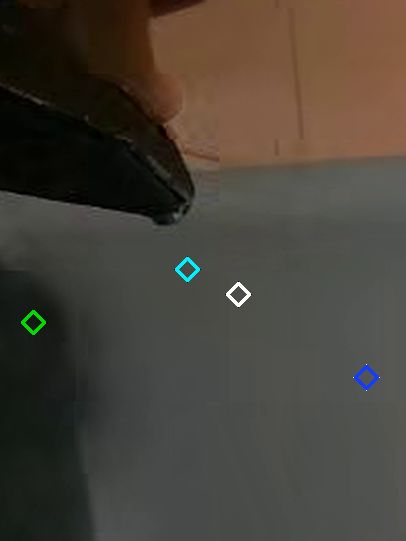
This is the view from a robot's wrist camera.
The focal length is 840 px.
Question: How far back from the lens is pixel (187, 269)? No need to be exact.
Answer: 32 cm

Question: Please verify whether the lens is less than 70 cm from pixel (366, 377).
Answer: yep

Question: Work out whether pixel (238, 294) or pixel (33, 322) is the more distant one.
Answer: pixel (33, 322)

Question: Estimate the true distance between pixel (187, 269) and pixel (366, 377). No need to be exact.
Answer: 8 cm

